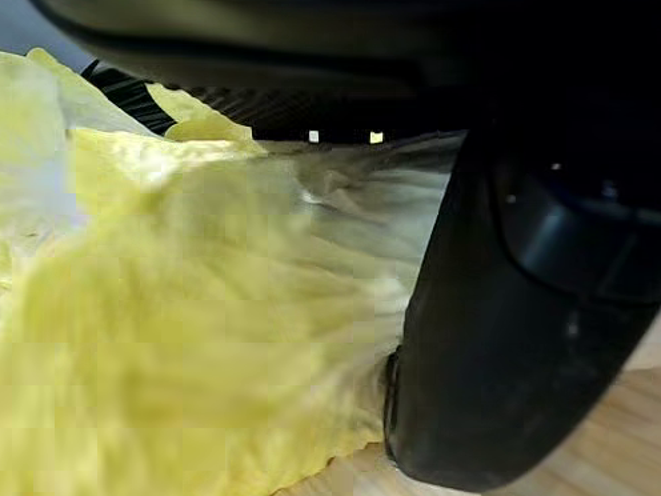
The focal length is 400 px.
Estimate the distance that separates the spot at (153, 396) and the spot at (299, 432). Measure in centimeters.
3.4

Would the spot at (120, 399) be more than 5 centimetres from the camera in this shot?
yep

What's the camera depth reading for the spot at (380, 434) (centimeters)?
9.7

How far is the spot at (344, 324) from me, looking through this camera (centimeters)?
8.9

Depth of the spot at (299, 432) from the viewer (centimeters)?
9.7

In three-dimensional space, how far apart are the spot at (120, 399) and the spot at (36, 403) (centimeters)?
1.7

